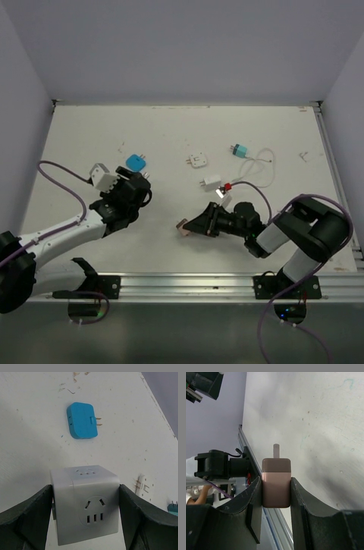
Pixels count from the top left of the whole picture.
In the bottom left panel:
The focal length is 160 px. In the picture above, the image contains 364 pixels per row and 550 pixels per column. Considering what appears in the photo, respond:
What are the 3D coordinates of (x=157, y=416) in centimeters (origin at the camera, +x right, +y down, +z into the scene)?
(21.8, -14.2, 48.5)

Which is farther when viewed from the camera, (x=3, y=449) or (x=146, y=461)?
(x=146, y=461)

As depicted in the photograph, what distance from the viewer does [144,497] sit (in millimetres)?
367

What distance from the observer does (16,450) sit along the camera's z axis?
0.735 feet

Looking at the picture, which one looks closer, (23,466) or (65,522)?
(65,522)

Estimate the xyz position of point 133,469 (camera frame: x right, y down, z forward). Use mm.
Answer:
(112, 20, 380)

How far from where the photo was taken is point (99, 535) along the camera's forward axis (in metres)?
0.138

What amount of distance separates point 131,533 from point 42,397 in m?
0.243

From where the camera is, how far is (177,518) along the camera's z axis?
0.233 ft

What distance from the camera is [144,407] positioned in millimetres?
443

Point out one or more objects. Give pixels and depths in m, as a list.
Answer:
- socket (85, 504): 0.128 m

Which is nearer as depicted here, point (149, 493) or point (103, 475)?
point (103, 475)

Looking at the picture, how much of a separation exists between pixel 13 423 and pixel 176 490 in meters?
0.518

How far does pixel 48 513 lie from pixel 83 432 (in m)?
0.178

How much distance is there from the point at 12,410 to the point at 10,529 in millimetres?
202

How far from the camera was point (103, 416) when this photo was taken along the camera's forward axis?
336 mm

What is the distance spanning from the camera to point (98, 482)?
131 mm

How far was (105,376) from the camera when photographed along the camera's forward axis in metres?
0.358
